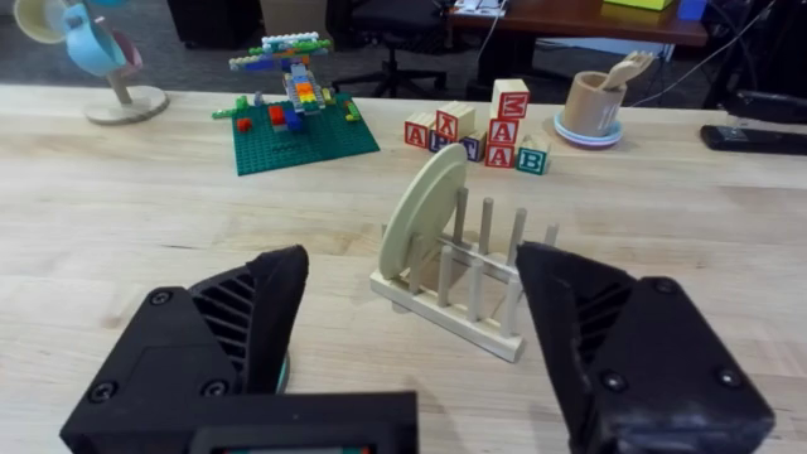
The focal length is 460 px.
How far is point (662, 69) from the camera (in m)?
2.59
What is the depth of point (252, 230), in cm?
43.3
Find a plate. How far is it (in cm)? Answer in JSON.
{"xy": [426, 203], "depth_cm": 31.4}
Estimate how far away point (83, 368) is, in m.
0.32
